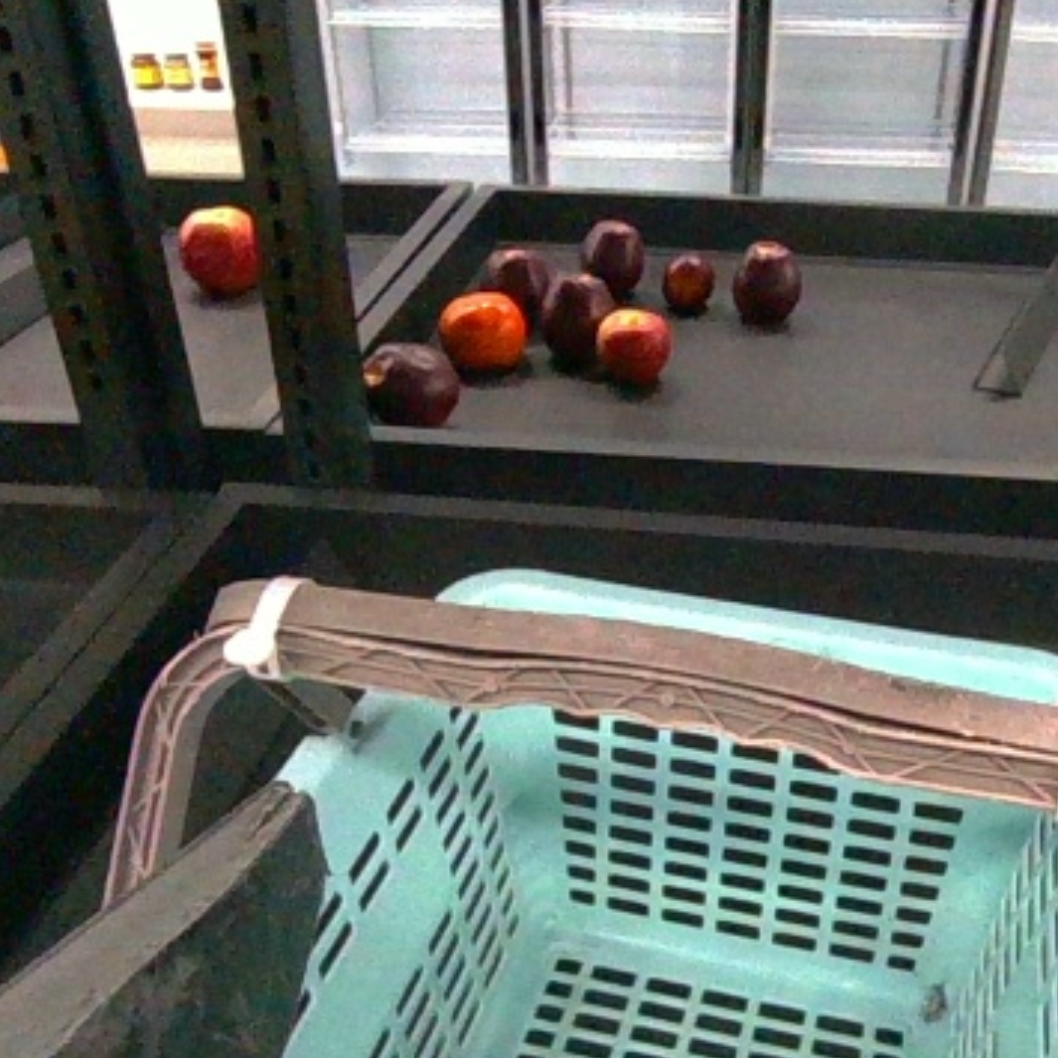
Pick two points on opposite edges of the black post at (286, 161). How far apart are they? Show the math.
Physical span: about 5.6 cm
Endpoints: (244, 167), (333, 155)
Apparent span = sqrt((333 - 244)^2 + (167 - 155)^2) = 90 px
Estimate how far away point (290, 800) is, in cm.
9.6
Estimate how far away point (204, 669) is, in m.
0.319
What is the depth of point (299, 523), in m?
0.840
